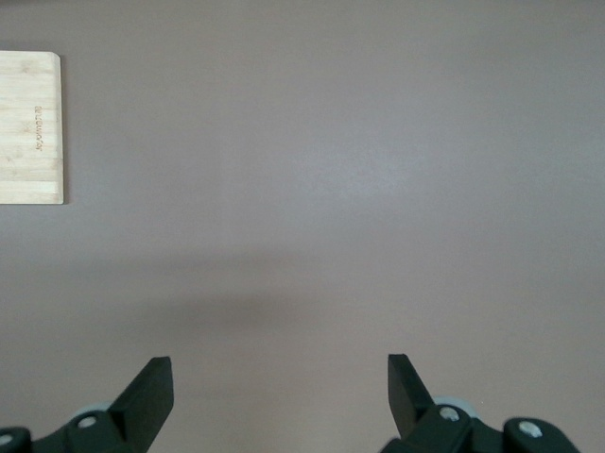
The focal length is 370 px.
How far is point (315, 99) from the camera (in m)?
0.596
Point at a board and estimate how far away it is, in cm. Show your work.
Position in the image: (30, 75)
Edge pixels: (31, 52), (31, 203)
Apparent size = 203 − 52 = 151 px
Real size ≈ 23.8 cm
Distance from the camera = focal length × real size ÷ apparent size = 370 × 23.8 ÷ 151 = 58.3 cm
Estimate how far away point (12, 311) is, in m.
0.609
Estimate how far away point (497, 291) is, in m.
0.615
